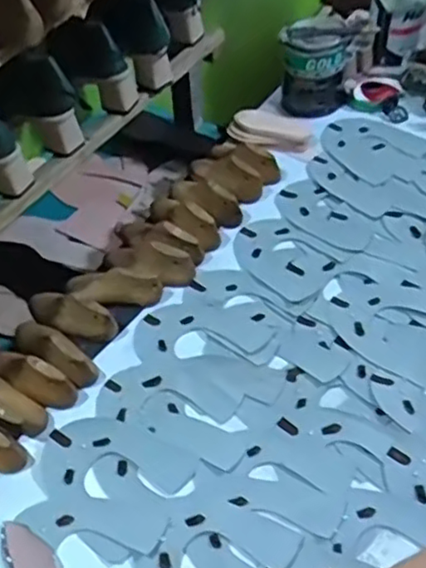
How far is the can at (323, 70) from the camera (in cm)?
111.3
